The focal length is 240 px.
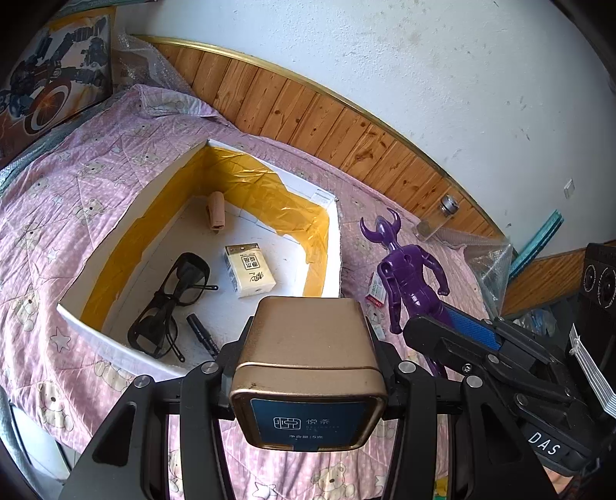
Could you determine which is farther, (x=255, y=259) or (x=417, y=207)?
(x=417, y=207)

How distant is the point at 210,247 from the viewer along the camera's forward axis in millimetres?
337

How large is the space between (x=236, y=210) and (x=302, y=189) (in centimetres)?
12.4

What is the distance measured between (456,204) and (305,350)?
0.795 metres

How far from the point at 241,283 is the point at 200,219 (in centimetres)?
14.3

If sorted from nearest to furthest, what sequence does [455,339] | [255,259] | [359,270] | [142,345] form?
[455,339]
[142,345]
[255,259]
[359,270]

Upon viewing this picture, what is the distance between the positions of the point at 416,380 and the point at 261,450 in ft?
0.758

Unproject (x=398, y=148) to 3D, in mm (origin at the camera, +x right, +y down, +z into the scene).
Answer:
(287, -354, 648)

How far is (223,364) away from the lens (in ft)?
0.254

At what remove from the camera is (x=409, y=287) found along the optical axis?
0.116 metres

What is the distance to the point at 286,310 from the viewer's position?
94mm

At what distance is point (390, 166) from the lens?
2.284ft

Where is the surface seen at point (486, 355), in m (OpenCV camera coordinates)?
(0.082, 0.044, 0.079)

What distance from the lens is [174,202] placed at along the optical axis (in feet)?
0.977

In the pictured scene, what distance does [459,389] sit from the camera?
0.212ft

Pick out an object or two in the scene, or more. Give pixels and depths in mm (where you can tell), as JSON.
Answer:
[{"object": "tan tube", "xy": [216, 209], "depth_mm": 347}, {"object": "small pack", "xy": [250, 270], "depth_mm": 318}, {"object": "dark pen-like stick", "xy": [201, 332], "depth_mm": 245}, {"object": "box", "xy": [77, 313]}, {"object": "gold tin", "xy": [308, 361], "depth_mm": 68}, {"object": "glasses", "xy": [169, 299]}]

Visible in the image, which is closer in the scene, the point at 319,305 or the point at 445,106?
the point at 319,305

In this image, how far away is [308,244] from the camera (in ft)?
1.329
